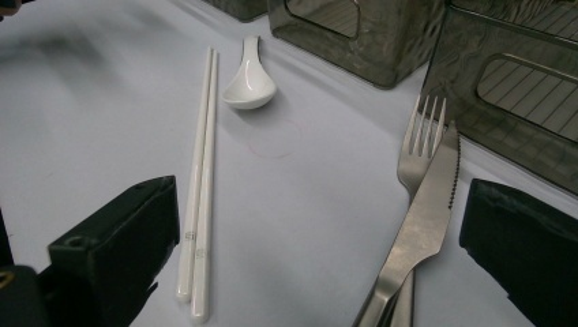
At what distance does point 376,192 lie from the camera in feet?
0.58

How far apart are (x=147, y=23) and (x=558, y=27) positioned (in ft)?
1.41

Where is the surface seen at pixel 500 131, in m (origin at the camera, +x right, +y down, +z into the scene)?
(0.126, -0.019, 0.174)

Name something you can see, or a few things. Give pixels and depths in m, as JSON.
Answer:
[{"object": "knife", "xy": [427, 218], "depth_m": 0.156}, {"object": "fork", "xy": [420, 139], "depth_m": 0.193}]

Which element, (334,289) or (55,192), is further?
(55,192)

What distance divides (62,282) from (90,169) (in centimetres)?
18.8

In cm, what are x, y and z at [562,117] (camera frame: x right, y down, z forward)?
(18.6, -3.1, 20.1)

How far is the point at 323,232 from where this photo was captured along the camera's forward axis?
0.538ft

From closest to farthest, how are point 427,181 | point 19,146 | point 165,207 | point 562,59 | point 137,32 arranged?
point 165,207, point 562,59, point 427,181, point 19,146, point 137,32

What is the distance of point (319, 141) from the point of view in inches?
8.20

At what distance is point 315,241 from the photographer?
16.1cm

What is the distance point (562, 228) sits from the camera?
2.39 inches

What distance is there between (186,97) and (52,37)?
0.24 meters

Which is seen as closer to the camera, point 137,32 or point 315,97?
point 315,97

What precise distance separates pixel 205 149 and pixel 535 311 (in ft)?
0.63

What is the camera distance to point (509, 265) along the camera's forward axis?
0.07 metres

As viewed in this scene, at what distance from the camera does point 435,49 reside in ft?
0.60

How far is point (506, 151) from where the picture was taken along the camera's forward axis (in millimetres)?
179
